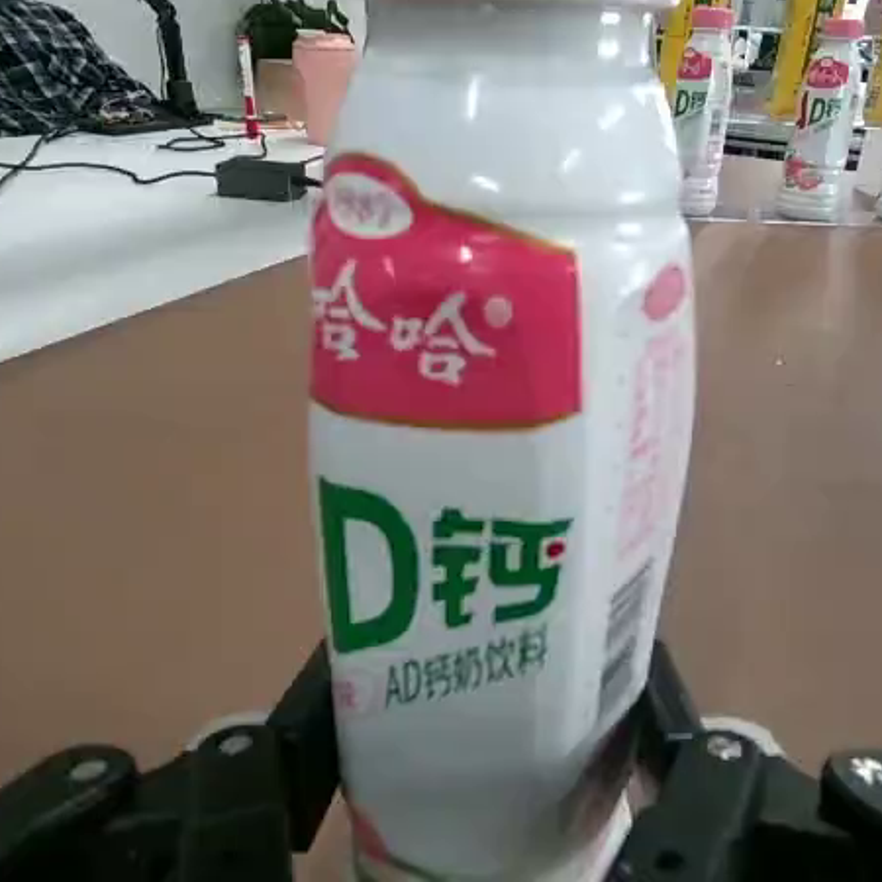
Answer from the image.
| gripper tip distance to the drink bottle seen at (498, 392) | 3.7 in |
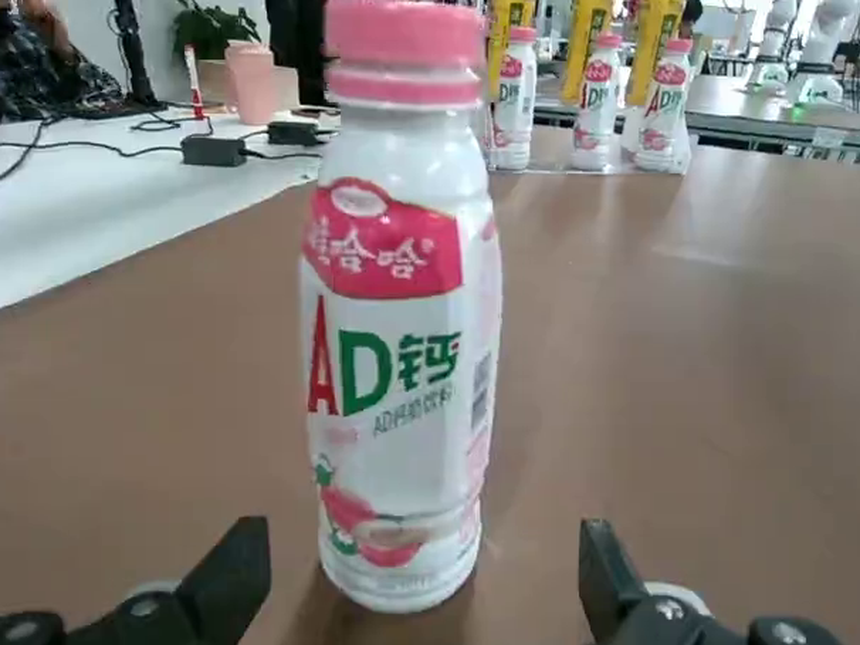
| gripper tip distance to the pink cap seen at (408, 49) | 4.8 in |
